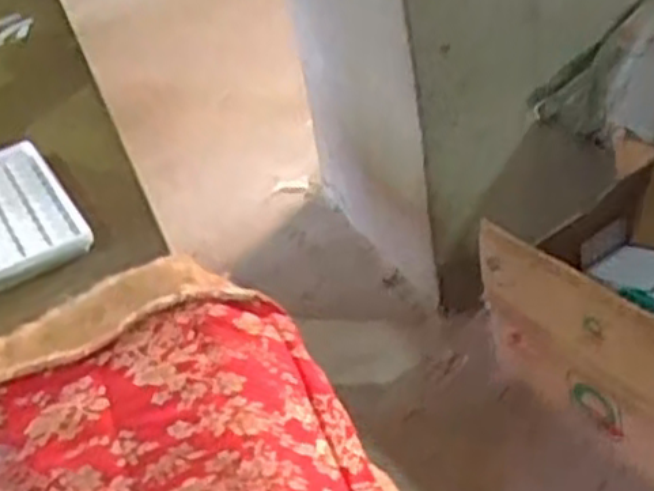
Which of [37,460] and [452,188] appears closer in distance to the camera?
[37,460]

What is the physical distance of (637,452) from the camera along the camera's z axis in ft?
3.687

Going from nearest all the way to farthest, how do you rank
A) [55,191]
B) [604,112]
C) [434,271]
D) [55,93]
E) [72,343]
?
[72,343]
[55,191]
[55,93]
[604,112]
[434,271]

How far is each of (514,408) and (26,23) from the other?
787mm

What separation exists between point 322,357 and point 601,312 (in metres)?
0.512

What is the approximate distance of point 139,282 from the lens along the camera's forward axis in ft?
1.691

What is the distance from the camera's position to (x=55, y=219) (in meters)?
0.592

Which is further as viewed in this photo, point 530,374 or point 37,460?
point 530,374

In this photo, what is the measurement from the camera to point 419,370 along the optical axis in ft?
4.482

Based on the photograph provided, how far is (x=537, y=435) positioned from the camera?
1258 millimetres

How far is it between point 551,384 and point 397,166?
38.2 centimetres

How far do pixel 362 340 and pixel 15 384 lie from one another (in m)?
1.042

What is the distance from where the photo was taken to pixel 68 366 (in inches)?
18.98

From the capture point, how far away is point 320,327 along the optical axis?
146.7 cm

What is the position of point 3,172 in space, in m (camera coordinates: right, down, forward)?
(-0.213, -0.048, 0.646)

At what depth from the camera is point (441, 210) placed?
1408 millimetres

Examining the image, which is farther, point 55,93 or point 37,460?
point 55,93

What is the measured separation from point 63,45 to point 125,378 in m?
0.454

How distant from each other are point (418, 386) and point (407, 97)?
409mm

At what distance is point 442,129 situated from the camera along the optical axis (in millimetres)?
1290

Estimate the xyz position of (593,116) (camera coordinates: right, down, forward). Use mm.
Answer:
(386, -187, 1350)

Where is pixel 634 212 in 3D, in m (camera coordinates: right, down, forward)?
(0.433, -0.046, 1.307)

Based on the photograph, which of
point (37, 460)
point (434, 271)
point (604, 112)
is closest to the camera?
point (37, 460)
